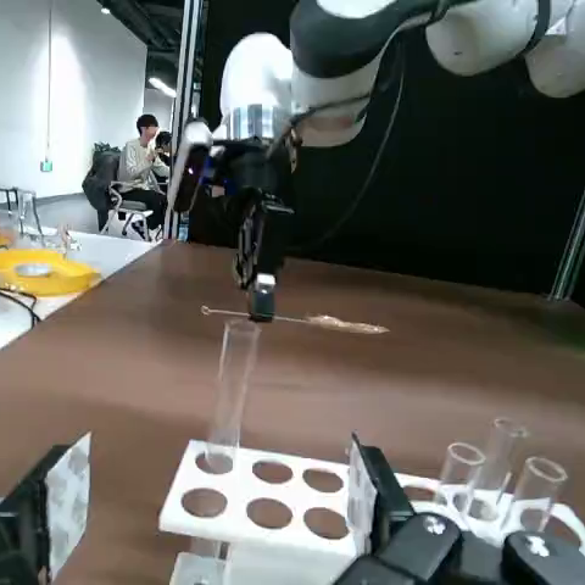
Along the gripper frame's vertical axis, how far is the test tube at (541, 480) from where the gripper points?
0.034 m down
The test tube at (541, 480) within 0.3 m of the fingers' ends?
yes
